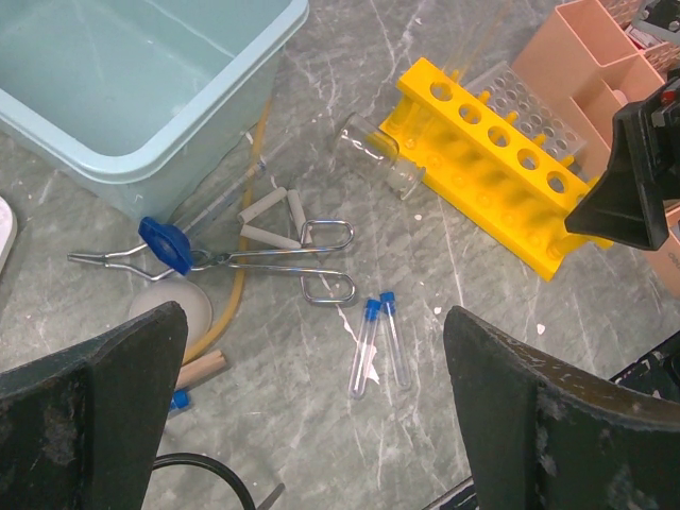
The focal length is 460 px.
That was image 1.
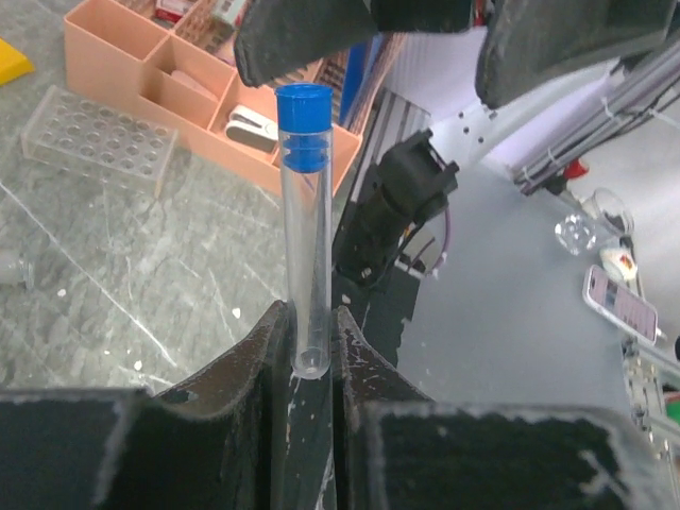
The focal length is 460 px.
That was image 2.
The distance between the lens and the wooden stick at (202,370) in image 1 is 35 centimeters.
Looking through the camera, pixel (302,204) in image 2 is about 11 centimeters away.
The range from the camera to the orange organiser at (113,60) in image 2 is 46 centimeters.
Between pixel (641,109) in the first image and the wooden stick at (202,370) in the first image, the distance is 35 centimeters.
